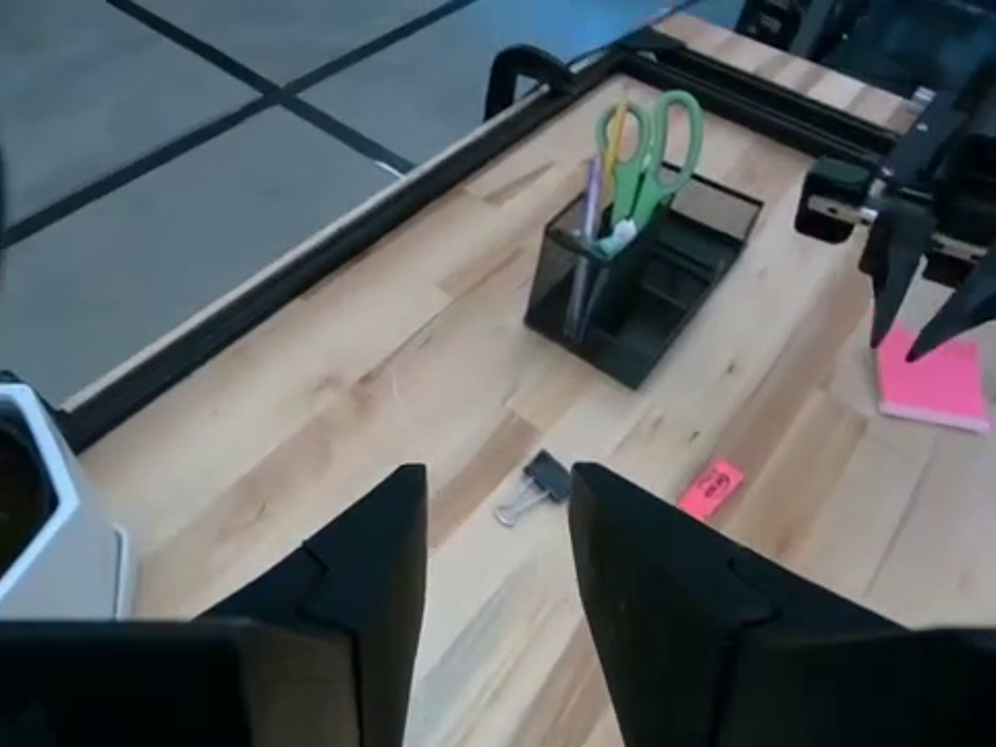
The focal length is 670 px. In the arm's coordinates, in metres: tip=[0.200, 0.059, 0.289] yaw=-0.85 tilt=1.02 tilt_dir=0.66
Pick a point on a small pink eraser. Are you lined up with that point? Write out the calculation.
Small pink eraser: pixel (712, 488)
Spot straight below the gripper: below the picture
Gap right in the picture ~ 0.199 m
Gap up in the picture ~ 0.172 m
Picture right, in the arm's axes = (cos(yaw), sin(yaw)) = (cos(-0.85), sin(-0.85)) = (0.660, -0.751)
Picture up, in the arm's axes = (-sin(yaw), cos(yaw)) = (0.751, 0.660)
Move = gap right * picture right + gap up * picture up = 0.199 * (0.660, -0.751) + 0.172 * (0.751, 0.660) = (0.261, -0.036) m
Goal = tip + move = (0.200, 0.059) + (0.261, -0.036) = (0.461, 0.023) m
Distance to move = sqrt(0.261**2 + (-0.036)**2) = 0.263 m
Lined up (within 0.02 m)? 0.263 >= 0.02, so no
